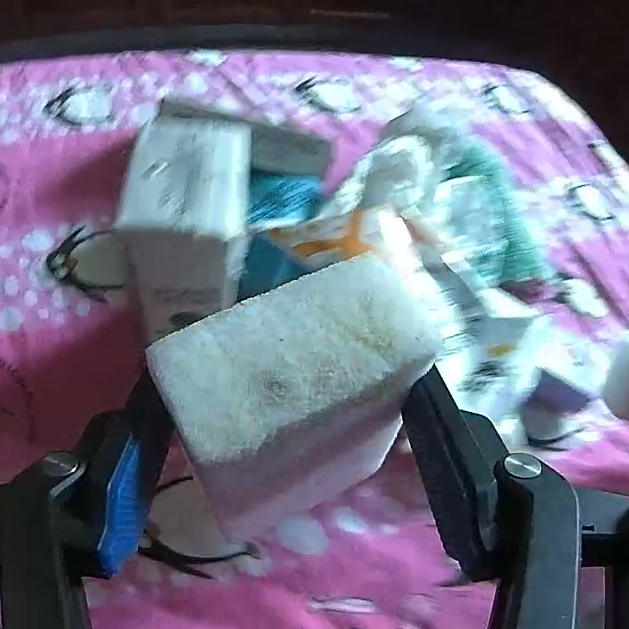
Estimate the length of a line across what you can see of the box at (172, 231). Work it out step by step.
Actual size ~ 3.7 cm
Edges: (115, 230), (246, 234)
Apparent size = sqrt((246 - 115)**2 + (234 - 230)**2) = 131 px
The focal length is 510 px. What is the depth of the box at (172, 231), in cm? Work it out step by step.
Distance from the camera = focal length * actual size / apparent size = 510 * 3.7 / 131 = 14.4 cm
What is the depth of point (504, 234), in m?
0.29
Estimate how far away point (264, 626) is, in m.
0.15
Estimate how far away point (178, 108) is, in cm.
27.4
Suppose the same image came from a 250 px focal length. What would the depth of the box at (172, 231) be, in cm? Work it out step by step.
Distance from the camera = focal length * actual size / apparent size = 250 * 3.7 / 131 = 7.1 cm
